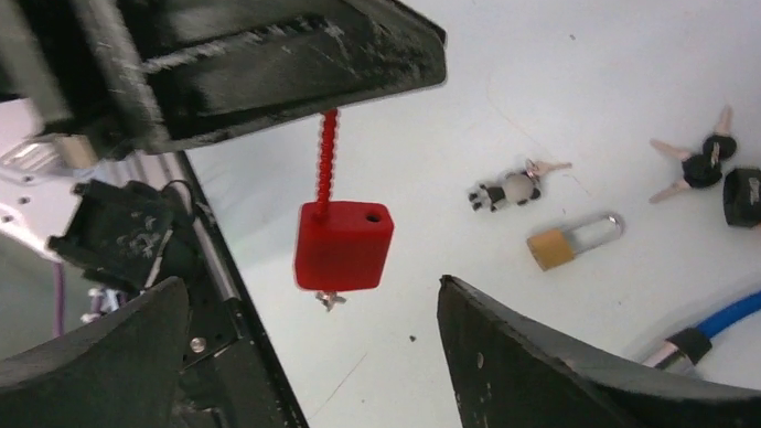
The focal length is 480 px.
(1) how far do I still have to push forward to be even with the panda-charm key @ 516,189
No need to be exact.
Solution: 0.21 m.
(2) Do we move right or left to line up with the panda-charm key @ 516,189?
Solution: Right.
